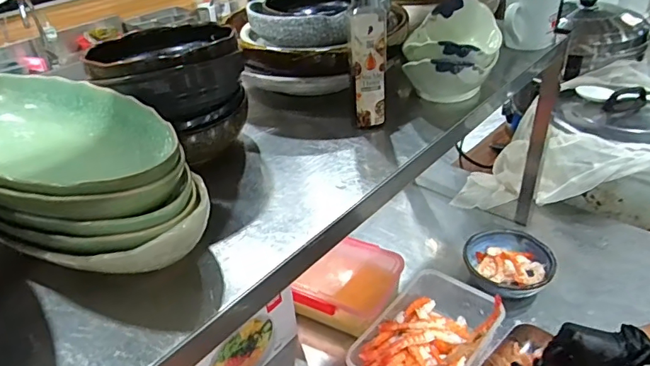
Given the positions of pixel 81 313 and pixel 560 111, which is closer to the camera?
pixel 81 313

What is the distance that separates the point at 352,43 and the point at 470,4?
0.254m

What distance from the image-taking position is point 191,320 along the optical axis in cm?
37.2

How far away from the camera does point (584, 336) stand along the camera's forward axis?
0.661m

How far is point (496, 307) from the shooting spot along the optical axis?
2.557 ft

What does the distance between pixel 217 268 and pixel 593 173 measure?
867mm

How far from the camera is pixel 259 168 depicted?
53.6 cm

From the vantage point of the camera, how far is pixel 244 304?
393mm

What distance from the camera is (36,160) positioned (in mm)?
434

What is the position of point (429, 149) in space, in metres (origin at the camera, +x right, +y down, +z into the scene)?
(0.119, -0.038, 0.546)

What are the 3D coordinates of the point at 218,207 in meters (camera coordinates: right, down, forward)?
(-0.106, 0.024, 0.480)

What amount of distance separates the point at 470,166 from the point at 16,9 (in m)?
1.819

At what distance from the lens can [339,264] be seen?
939 mm

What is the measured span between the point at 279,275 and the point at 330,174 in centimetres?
13.8

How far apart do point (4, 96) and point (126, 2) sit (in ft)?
6.607

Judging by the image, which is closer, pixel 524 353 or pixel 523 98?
pixel 524 353

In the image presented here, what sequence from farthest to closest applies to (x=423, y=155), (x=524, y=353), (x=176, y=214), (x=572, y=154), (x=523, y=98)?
(x=523, y=98)
(x=572, y=154)
(x=524, y=353)
(x=423, y=155)
(x=176, y=214)

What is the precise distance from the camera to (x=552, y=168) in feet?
3.366

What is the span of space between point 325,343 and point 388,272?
0.558 ft

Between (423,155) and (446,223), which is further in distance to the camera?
(446,223)

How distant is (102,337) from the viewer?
1.188ft

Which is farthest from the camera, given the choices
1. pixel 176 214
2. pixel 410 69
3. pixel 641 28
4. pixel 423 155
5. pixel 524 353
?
pixel 641 28

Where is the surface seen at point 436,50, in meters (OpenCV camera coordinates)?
(0.130, -0.154, 0.560)
